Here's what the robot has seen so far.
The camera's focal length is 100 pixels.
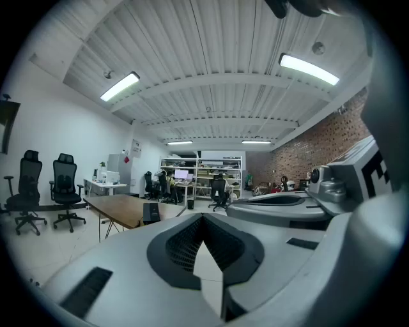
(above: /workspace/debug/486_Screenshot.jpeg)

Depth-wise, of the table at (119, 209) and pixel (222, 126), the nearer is the table at (119, 209).
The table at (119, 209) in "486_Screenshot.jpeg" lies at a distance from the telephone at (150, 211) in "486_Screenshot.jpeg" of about 1 ft.
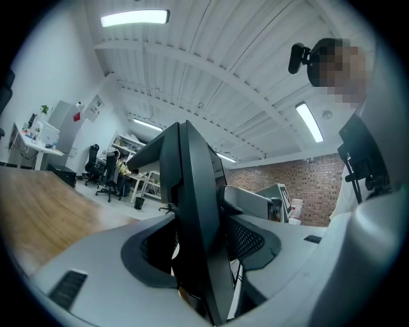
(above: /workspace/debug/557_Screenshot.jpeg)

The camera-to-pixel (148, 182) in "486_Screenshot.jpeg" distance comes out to 10 ft.
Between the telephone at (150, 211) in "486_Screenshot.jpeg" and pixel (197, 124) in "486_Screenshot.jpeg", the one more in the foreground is the telephone at (150, 211) in "486_Screenshot.jpeg".
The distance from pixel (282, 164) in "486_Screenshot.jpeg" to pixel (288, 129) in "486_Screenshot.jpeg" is 4 ft.
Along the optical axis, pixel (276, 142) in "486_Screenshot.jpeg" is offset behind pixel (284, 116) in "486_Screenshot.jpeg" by 5 ft.
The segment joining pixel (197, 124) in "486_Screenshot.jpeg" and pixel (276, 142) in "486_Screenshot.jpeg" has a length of 11 ft.
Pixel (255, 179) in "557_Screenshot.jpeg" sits 10 ft from the camera.
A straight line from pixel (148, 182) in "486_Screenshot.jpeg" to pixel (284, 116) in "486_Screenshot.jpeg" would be 16 ft long.
